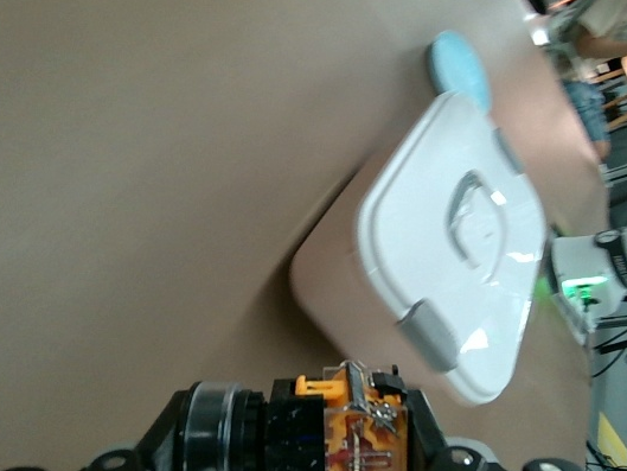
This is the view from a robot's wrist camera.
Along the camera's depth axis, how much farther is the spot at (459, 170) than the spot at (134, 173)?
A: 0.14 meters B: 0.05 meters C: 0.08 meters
C
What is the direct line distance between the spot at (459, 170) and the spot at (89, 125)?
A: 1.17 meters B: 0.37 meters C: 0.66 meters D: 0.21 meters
B
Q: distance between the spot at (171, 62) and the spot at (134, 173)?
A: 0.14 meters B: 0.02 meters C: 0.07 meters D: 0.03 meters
A
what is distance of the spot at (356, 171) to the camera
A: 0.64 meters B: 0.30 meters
A
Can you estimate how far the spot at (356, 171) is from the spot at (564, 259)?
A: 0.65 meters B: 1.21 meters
A
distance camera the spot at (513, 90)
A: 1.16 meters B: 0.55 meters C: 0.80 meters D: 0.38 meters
A
